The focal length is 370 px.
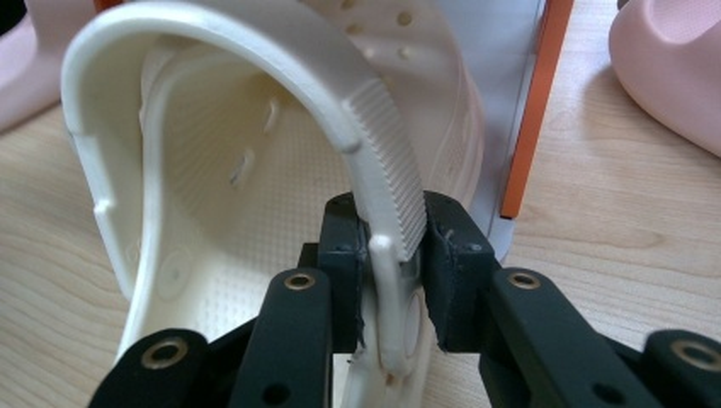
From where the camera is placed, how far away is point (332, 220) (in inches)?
3.50

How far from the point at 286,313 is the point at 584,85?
216mm

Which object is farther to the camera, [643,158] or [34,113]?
[34,113]

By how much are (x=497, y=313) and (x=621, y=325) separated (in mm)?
112

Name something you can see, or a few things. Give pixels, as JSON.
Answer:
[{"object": "clog", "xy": [213, 170]}]

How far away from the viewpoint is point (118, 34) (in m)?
0.078

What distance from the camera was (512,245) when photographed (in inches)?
6.63

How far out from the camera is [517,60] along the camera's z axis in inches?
8.38

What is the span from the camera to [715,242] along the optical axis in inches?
5.97

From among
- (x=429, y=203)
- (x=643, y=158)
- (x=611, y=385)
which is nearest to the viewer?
(x=611, y=385)

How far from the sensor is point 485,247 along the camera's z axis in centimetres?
7.5

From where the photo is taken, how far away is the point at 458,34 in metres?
0.236

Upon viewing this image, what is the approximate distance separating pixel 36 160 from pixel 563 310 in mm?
350

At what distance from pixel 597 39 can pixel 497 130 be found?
0.100 metres

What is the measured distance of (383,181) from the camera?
0.077 meters

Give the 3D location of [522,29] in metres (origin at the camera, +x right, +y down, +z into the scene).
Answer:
(0.100, -0.107, 0.226)

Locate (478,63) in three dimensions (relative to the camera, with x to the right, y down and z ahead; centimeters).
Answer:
(7.0, -8.3, 21.8)

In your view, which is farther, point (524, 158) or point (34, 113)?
point (34, 113)
